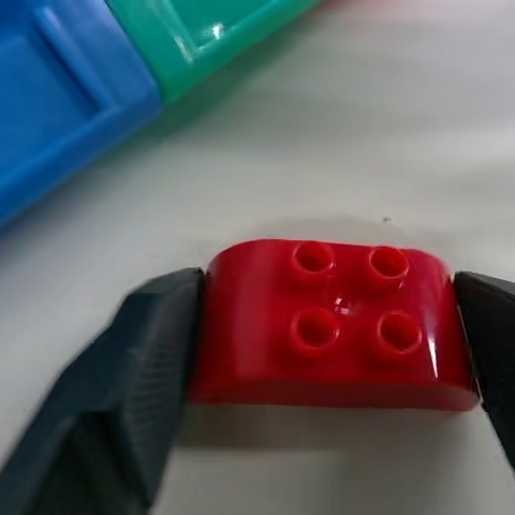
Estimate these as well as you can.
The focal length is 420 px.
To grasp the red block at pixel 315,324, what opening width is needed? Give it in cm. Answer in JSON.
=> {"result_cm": 3.5}
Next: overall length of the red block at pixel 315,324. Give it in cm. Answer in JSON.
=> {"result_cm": 5.5}
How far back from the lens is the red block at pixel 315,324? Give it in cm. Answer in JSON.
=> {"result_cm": 8.2}
